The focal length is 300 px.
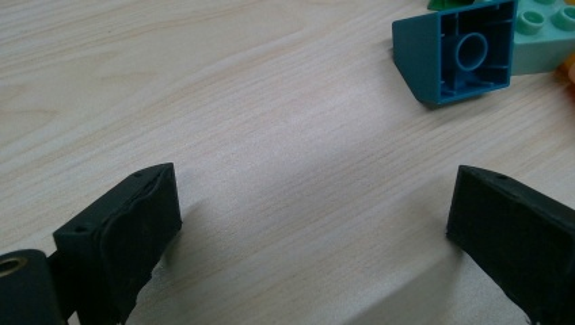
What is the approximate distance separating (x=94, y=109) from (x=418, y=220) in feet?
0.431

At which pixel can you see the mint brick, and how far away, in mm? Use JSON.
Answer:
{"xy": [547, 33], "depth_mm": 112}

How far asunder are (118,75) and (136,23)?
0.033m

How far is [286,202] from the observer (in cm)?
10.1

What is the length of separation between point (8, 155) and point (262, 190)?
0.097m

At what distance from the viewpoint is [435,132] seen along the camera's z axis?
114 mm

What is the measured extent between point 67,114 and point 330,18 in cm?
12.4

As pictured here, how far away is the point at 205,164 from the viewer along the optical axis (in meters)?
0.108

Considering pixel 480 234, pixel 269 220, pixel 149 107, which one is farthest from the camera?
pixel 149 107

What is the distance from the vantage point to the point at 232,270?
0.300 feet

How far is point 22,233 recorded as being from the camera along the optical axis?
0.317ft

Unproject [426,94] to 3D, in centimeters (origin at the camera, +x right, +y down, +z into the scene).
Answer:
(5.4, -2.7, 11.4)

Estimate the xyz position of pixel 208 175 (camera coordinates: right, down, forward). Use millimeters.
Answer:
(-28, 5, 106)

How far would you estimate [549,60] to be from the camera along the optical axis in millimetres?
120

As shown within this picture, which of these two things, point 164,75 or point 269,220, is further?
point 164,75

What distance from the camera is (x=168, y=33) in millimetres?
139

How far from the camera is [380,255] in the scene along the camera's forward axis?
0.093 metres

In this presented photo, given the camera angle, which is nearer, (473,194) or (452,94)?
(473,194)
